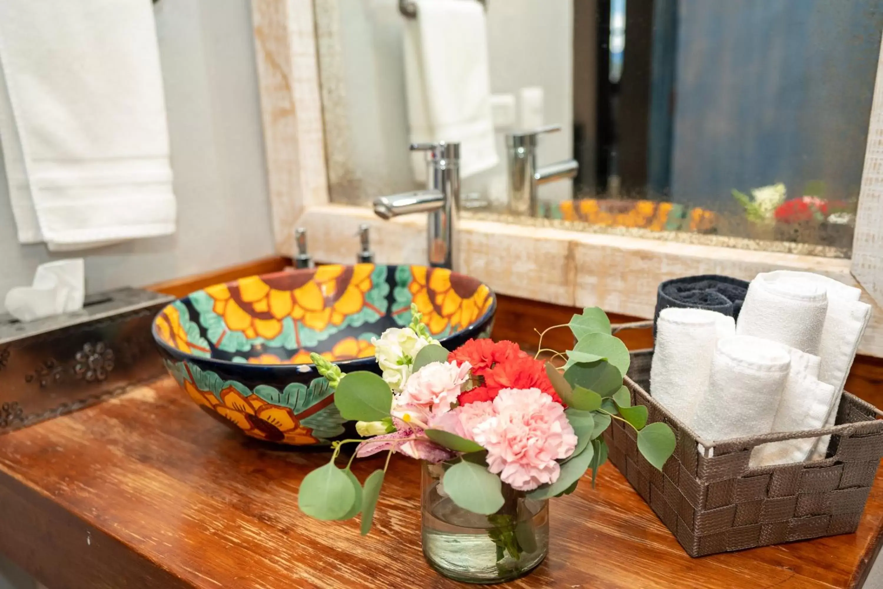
Estimate the actual length of the colorful ceramic sink bowl.
~0.376 m

Looking at the pink carnation at pixel x=525, y=438, how wide is it?
~0.069 m

Tell me the width of the flower bouquet in the real world.
~0.253 m

